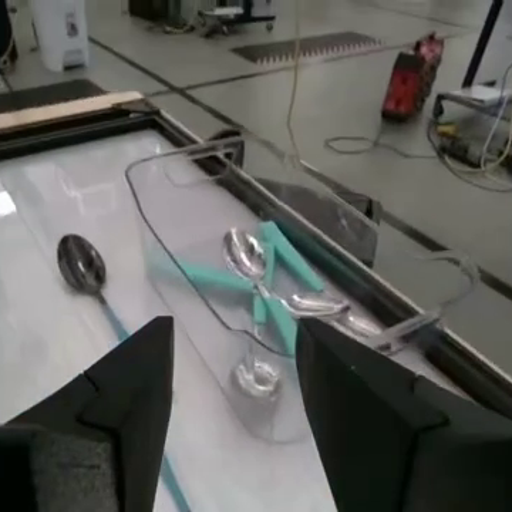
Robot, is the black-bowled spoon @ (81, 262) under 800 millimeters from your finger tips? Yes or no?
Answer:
Yes.
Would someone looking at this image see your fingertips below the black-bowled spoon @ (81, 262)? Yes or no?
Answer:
Yes.
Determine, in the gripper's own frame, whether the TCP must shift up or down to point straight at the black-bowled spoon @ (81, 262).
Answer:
Down.
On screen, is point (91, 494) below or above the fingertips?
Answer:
Below.
